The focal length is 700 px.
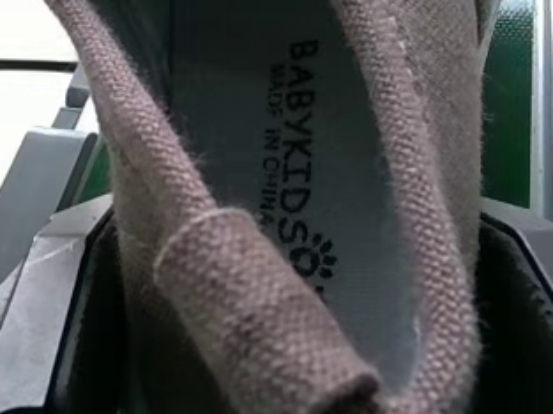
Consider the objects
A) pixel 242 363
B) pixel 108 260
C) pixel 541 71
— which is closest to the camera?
pixel 242 363

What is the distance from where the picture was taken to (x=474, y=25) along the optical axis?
80 mm

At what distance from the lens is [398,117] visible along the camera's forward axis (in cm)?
6.4

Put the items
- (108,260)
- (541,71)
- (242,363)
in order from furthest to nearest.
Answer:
(541,71)
(108,260)
(242,363)

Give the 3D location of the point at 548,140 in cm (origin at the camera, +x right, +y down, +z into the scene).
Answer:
(4.9, -1.2, 12.8)

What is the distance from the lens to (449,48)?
0.07 m

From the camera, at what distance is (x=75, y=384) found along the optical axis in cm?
6.4

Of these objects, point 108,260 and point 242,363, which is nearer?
point 242,363

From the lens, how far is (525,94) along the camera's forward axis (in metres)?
0.13

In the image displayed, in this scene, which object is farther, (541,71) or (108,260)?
(541,71)

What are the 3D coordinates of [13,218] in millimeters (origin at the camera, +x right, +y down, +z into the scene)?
(-50, 2, 130)

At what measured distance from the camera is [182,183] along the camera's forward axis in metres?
0.06

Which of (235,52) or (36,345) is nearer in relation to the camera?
(36,345)

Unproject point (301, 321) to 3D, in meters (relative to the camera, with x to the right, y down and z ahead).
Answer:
(0.002, 0.009, 0.058)

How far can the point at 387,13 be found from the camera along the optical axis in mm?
66

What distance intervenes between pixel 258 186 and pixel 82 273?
0.087ft

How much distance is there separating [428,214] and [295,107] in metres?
0.03

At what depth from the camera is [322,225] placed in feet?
0.29

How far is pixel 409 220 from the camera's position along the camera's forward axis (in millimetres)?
64

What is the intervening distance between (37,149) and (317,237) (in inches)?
3.00
